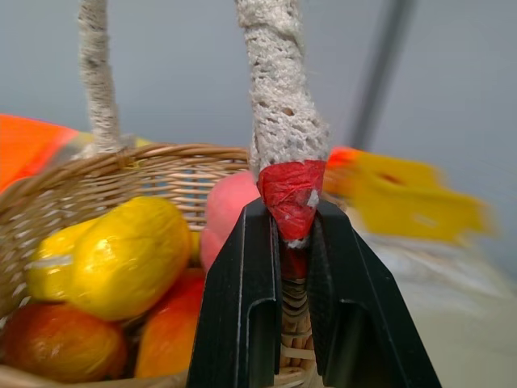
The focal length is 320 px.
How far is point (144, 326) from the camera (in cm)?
17.7
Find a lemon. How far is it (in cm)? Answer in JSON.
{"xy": [133, 254], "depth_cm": 15.7}
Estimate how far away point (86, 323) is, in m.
0.160
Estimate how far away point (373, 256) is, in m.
0.067
